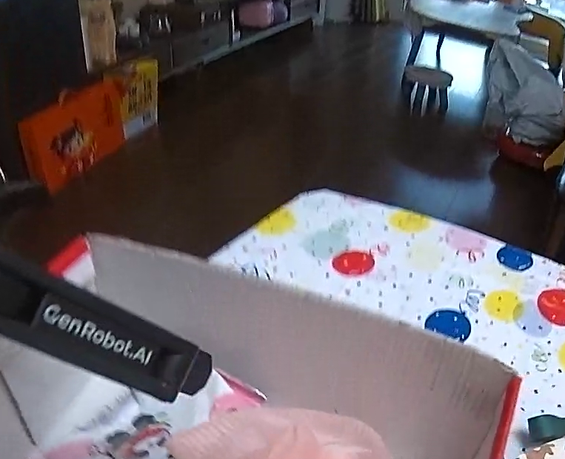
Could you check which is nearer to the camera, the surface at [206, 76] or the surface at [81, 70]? the surface at [81, 70]
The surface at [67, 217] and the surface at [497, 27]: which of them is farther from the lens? the surface at [497, 27]
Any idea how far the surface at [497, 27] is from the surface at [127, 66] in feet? roughly 6.5 feet
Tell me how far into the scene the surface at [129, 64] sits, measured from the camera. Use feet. roughly 7.8 feet
